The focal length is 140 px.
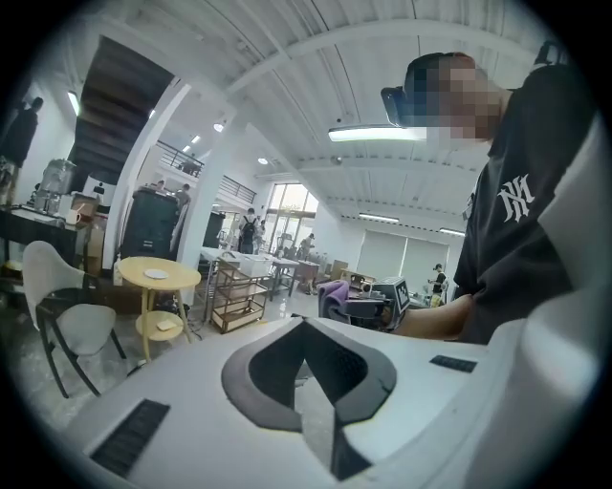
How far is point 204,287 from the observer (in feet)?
5.632

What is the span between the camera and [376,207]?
3.728 metres

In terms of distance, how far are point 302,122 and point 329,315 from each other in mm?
2346

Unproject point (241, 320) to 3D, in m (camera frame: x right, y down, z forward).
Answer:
(-0.760, 0.903, 1.500)

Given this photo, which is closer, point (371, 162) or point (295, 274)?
point (371, 162)

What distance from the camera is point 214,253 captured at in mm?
1555

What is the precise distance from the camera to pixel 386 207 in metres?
3.589

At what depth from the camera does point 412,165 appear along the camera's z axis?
1.757 meters

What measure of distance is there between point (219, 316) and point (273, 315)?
2.800 ft

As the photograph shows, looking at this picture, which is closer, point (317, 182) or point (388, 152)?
point (388, 152)

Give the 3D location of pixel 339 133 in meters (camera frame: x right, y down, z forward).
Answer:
(0.392, -1.286, 1.397)

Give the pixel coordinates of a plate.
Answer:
(156, 274)

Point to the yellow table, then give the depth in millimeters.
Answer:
[186, 281], 751 millimeters

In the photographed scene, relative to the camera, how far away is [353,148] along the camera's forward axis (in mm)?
1961

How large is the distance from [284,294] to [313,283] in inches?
38.76

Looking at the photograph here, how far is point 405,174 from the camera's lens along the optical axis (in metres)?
2.144

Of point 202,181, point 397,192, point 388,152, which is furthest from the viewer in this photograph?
point 397,192

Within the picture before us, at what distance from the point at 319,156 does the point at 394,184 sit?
1636mm

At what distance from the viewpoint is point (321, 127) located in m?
1.701
